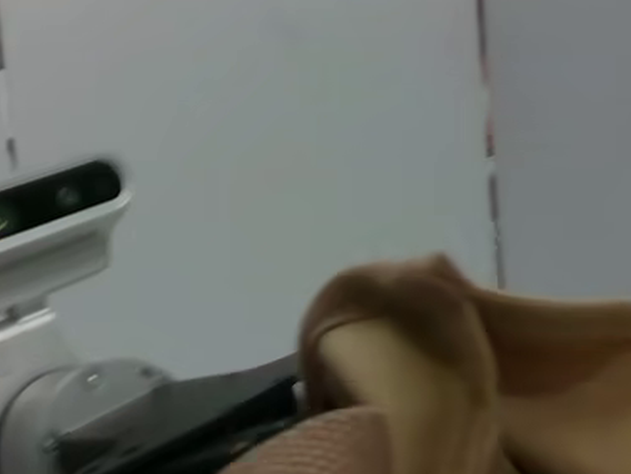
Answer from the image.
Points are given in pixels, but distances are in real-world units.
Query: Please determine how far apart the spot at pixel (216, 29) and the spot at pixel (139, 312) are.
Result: 9.3 inches
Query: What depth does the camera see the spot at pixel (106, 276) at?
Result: 31.6 inches
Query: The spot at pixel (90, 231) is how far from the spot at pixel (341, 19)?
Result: 22.2 inches
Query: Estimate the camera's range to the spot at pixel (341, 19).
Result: 33.2 inches
